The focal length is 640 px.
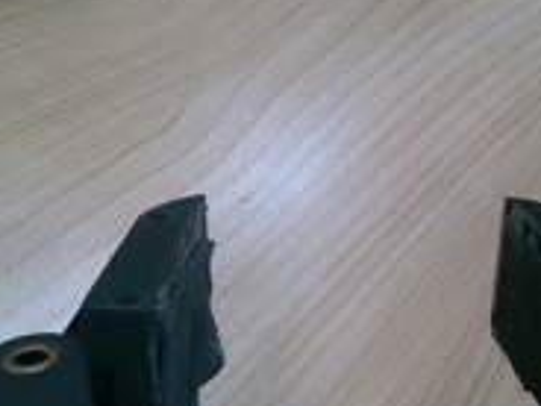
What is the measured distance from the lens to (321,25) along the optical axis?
233 millimetres

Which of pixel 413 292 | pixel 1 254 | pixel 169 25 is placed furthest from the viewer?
pixel 169 25

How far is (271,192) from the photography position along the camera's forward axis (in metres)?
0.190

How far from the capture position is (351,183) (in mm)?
199

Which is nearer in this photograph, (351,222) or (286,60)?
(351,222)

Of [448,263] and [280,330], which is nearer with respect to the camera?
[280,330]

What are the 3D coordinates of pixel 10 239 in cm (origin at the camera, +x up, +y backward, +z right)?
(-0.9, -16.2, -6.5)

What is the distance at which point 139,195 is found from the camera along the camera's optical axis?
178 millimetres

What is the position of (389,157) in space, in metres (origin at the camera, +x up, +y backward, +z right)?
(0.015, -0.209, 0.039)

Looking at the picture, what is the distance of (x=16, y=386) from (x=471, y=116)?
197mm

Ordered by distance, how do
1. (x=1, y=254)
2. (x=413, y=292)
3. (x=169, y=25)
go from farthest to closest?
(x=169, y=25) > (x=413, y=292) > (x=1, y=254)

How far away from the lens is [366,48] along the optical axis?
0.766 feet

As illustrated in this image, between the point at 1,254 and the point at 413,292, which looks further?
the point at 413,292

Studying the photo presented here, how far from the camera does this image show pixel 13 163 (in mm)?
174

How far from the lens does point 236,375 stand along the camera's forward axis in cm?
15.8

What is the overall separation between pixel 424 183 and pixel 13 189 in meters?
0.123

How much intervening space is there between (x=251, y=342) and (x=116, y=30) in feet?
0.360

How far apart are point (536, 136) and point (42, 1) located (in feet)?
0.575

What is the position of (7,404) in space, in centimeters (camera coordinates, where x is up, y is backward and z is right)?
(-2.0, -6.4, -2.7)

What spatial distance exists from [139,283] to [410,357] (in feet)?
0.371

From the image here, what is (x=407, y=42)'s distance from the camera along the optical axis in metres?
0.240

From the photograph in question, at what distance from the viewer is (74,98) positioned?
7.46 inches

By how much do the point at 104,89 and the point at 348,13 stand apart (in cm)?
9.8
